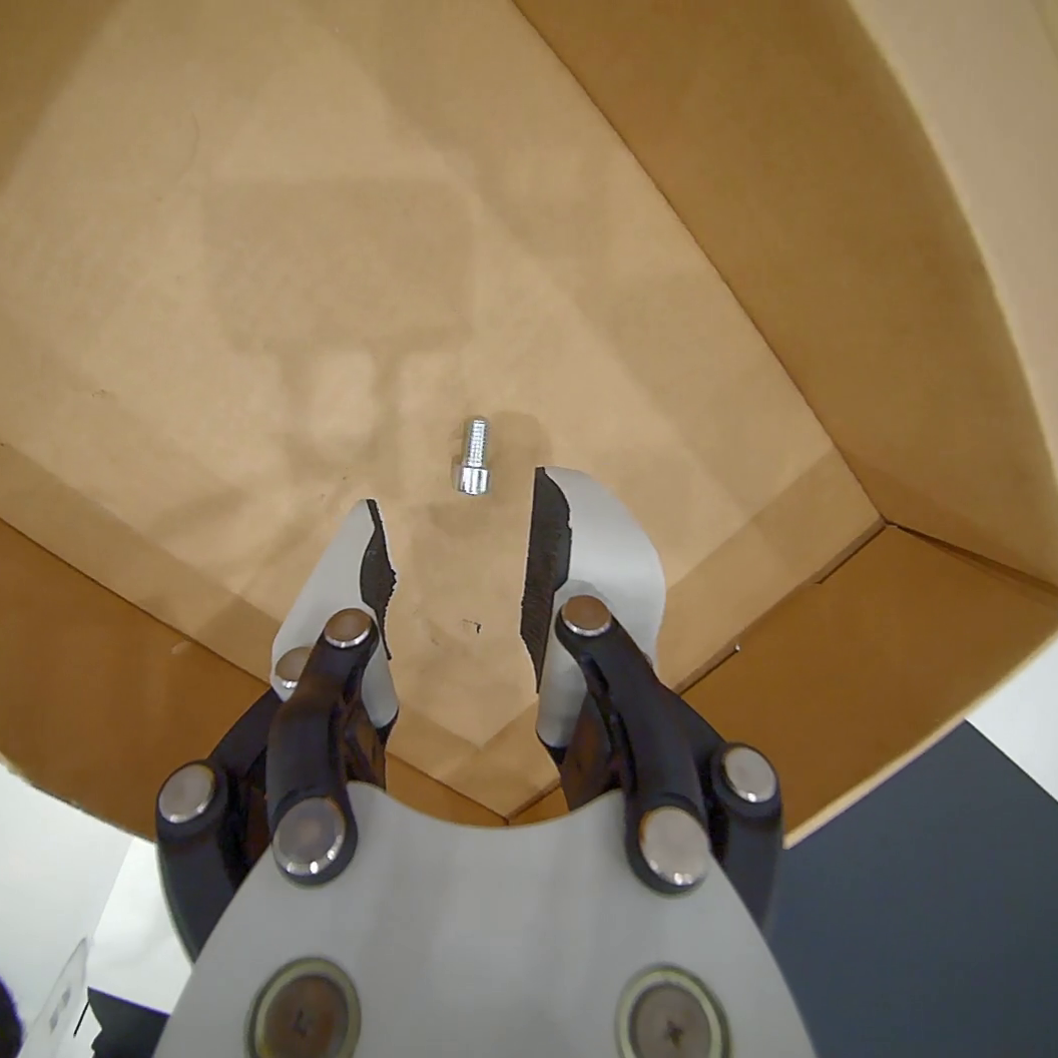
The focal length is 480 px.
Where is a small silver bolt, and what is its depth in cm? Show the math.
Position in the image: (475, 454)
Edges: (472, 419), (472, 495)
Apparent size = 495 - 419 = 76 px
True size ~ 2.3 cm
Depth = focal length * true size / apparent size = 480 * 2.3 / 76 = 14.5 cm
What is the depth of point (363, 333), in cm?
13.5
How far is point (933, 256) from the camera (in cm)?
8.3
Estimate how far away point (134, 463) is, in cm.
14.1
